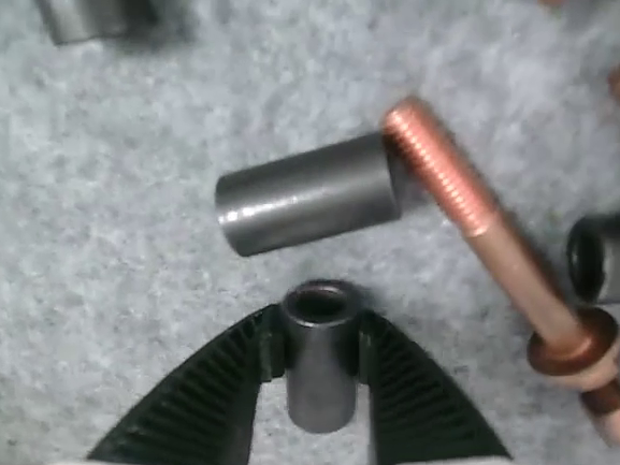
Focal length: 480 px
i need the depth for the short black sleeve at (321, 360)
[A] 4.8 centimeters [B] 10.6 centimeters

B

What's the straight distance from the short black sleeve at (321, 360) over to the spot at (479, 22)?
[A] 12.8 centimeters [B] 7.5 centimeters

B

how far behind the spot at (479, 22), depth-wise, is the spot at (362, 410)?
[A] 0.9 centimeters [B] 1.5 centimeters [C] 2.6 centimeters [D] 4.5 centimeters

D

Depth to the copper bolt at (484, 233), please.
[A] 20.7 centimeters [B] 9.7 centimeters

B

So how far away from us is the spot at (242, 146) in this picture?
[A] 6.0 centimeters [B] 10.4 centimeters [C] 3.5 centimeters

B

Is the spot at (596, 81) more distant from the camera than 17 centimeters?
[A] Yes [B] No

B

